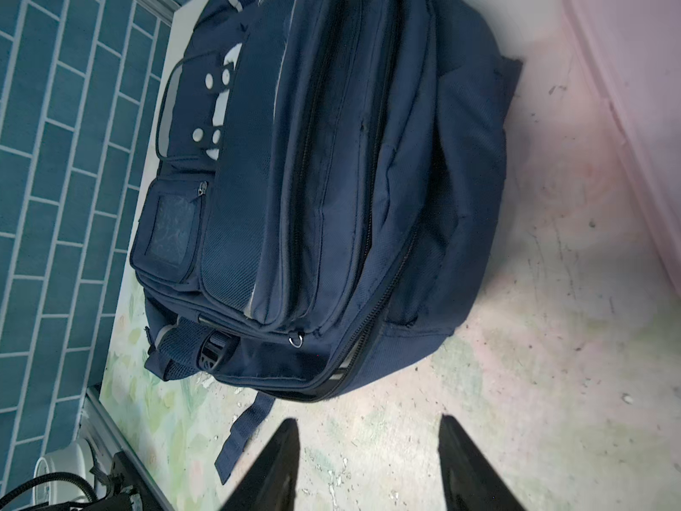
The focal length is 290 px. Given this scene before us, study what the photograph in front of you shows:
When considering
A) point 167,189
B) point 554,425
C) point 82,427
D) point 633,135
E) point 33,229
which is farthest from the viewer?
point 82,427

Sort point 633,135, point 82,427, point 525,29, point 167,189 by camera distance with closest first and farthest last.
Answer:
point 633,135, point 525,29, point 167,189, point 82,427

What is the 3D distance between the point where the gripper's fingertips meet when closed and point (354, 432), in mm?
160

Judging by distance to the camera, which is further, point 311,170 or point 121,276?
point 121,276

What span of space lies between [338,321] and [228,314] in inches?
4.59

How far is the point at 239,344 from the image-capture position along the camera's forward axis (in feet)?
0.826

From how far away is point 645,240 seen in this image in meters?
0.139

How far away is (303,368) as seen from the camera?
19.2 centimetres

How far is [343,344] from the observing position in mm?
155

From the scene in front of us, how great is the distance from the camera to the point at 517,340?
0.168 m

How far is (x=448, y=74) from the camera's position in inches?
6.11

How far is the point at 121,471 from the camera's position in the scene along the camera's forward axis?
0.458 m

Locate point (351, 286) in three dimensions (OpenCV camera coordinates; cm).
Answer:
(0.7, 1.7, 15.8)

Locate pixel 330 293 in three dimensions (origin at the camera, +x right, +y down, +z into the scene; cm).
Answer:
(-0.5, 2.1, 16.8)

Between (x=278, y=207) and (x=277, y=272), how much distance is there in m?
0.038

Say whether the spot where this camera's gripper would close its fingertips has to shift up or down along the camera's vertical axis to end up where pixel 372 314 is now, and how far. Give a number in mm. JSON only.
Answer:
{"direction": "up", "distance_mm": 25}

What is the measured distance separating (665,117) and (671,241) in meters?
0.053

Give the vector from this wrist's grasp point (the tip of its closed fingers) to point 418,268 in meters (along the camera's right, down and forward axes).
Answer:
(0.036, -0.047, 0.059)

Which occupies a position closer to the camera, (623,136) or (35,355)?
(623,136)

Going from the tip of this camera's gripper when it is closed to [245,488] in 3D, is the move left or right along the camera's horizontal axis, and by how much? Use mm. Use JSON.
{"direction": "left", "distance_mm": 29}

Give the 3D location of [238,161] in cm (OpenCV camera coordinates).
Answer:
(-8.4, -7.4, 25.4)

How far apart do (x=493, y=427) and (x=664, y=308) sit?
10.9 centimetres

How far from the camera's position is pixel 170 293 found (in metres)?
0.323

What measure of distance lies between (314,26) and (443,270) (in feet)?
0.472

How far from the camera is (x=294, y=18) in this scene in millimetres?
171

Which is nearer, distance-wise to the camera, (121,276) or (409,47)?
(409,47)

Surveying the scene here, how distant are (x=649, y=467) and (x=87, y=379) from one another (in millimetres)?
837
